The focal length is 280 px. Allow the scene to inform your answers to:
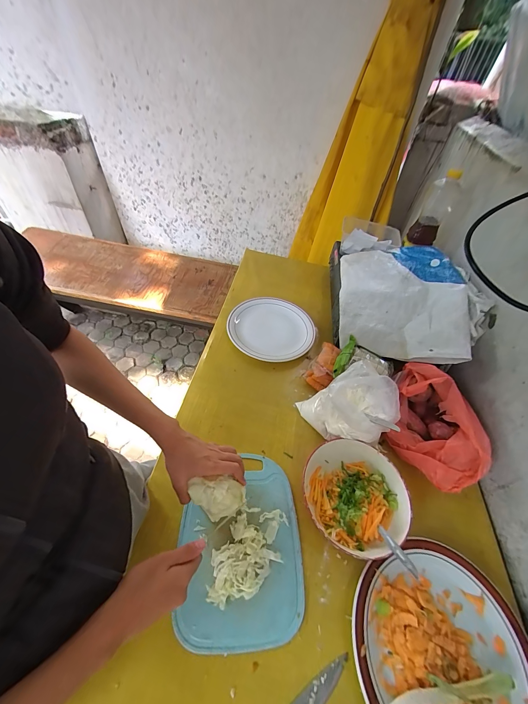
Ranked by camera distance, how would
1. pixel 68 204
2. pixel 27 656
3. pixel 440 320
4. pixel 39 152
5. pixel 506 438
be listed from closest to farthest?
1. pixel 27 656
2. pixel 506 438
3. pixel 440 320
4. pixel 39 152
5. pixel 68 204

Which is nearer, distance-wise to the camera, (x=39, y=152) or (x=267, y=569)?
(x=267, y=569)

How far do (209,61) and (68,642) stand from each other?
1.436 metres

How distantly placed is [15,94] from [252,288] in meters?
1.278

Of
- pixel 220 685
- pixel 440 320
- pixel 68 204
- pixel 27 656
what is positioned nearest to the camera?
pixel 27 656

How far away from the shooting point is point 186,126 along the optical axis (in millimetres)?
1089

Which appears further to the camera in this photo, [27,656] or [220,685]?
[220,685]

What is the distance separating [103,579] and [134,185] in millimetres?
1498

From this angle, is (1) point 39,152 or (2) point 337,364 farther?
(1) point 39,152

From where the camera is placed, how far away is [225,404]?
0.583 metres

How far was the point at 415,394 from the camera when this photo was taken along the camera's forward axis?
0.557 meters

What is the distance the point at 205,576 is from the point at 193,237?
1411mm

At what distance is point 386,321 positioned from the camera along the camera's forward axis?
639mm

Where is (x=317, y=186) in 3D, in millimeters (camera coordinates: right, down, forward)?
(219, -675, 1135)

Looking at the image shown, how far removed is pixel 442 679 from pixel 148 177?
66.18 inches

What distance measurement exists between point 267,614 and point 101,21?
65.56 inches

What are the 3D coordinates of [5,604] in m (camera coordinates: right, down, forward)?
(-0.197, 0.192, 0.212)

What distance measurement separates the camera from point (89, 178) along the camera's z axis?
1.306 m

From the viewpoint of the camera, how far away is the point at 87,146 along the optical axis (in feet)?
4.074

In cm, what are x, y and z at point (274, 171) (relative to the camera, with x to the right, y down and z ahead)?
(4.2, -73.2, 112.6)

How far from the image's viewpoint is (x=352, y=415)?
0.461m

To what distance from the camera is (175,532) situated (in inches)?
16.96

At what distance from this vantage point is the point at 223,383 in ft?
2.028
